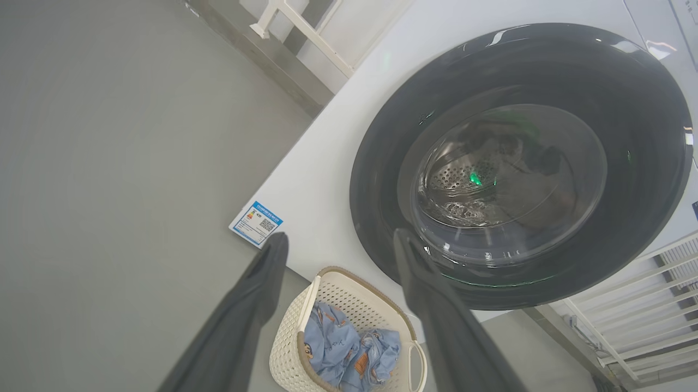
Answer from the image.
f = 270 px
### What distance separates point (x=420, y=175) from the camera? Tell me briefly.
Roughly 43.4 cm.

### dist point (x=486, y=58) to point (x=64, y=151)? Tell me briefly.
roughly 66.4 cm

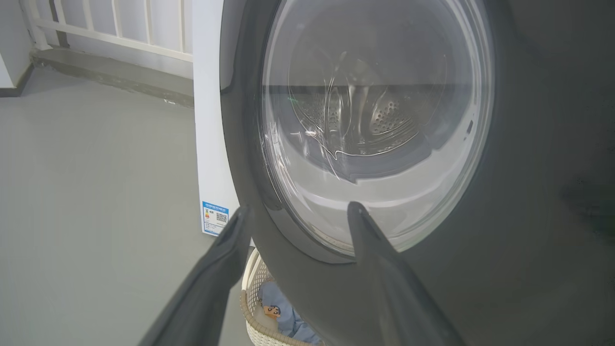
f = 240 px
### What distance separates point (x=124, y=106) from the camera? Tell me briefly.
Roughly 108.7 cm.

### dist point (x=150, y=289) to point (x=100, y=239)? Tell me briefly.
roughly 19.2 cm

